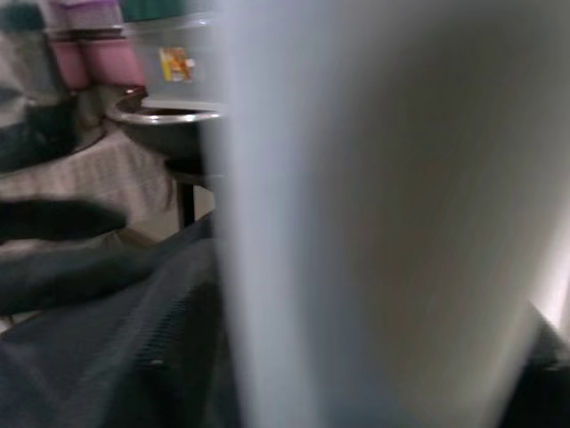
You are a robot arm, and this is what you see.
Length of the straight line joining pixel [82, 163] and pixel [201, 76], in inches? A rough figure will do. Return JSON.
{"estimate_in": 13}
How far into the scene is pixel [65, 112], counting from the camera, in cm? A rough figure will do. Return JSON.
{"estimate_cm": 76}
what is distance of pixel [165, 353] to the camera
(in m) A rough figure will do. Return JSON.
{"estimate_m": 0.06}
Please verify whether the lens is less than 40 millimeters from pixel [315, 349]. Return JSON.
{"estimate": false}
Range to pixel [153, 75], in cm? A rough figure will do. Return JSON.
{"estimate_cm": 64}
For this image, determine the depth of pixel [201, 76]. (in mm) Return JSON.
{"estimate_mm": 568}
